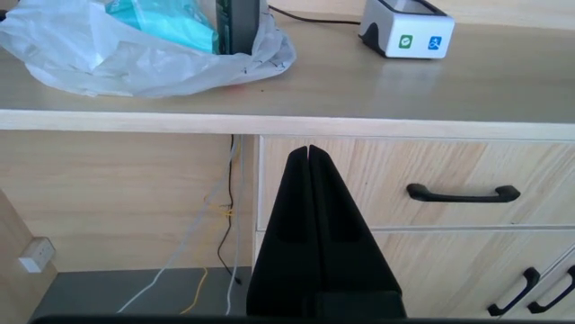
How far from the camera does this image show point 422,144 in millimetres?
291

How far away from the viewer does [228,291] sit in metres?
1.08

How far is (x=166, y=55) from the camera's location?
0.20m

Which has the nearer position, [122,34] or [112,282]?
[122,34]

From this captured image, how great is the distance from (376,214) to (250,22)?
26.0 cm

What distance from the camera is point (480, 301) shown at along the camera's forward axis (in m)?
0.51

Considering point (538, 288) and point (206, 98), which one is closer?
point (206, 98)

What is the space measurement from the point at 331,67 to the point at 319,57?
0.03 m

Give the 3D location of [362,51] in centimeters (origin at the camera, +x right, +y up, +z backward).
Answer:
(10.7, 16.2, -40.0)

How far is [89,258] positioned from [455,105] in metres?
1.25

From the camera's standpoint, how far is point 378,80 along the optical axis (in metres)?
0.33

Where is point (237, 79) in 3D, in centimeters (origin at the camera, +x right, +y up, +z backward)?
(-4.2, 8.3, -26.8)

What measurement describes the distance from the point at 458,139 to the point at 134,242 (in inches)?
41.89

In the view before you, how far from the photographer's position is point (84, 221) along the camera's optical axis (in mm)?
951

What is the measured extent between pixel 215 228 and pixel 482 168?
33.84 inches

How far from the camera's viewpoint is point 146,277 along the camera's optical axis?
3.613ft

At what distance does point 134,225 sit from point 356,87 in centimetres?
92.2

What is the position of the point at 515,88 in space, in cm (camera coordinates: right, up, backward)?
(26.5, 9.4, -33.3)

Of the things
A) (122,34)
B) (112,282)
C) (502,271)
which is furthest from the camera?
(112,282)

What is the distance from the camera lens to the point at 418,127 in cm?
27.6

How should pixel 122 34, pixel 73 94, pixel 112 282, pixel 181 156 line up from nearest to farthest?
pixel 122 34 → pixel 73 94 → pixel 181 156 → pixel 112 282

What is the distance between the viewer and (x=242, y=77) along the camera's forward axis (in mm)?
271
